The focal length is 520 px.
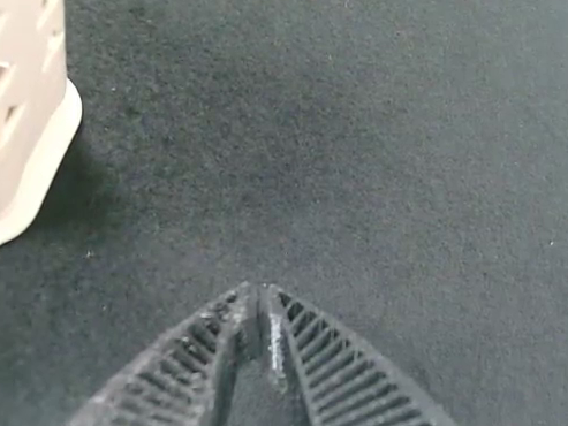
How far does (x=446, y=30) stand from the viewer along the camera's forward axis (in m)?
0.318

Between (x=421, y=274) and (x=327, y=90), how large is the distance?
0.351 ft

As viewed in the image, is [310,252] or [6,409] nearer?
[6,409]

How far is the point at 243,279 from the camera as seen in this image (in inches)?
8.52

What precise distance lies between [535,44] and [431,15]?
0.077 m

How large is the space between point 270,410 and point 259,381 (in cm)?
1.1

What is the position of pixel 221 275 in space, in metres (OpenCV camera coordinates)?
(-0.025, 0.026, 0.215)

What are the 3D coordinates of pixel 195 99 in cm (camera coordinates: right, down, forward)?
(-4.1, -5.3, 24.9)

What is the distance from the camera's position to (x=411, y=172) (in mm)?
264

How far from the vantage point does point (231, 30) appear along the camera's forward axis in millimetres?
272

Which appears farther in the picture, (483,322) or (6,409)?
(483,322)

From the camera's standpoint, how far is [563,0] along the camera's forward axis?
14.47 inches

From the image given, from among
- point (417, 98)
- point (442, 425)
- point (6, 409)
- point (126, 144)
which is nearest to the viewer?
point (442, 425)

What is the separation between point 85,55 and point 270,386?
0.165m

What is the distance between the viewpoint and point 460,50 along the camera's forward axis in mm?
313

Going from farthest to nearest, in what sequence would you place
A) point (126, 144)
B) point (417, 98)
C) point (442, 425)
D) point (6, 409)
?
point (417, 98)
point (126, 144)
point (6, 409)
point (442, 425)

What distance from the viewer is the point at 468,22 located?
327 millimetres

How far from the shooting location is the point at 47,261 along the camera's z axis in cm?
20.1

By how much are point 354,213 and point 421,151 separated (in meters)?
0.058

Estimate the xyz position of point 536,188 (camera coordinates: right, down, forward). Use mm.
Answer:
(141, -14, 283)

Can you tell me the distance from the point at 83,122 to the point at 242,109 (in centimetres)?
7.0

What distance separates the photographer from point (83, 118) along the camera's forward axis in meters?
0.230

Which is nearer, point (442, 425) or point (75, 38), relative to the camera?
point (442, 425)
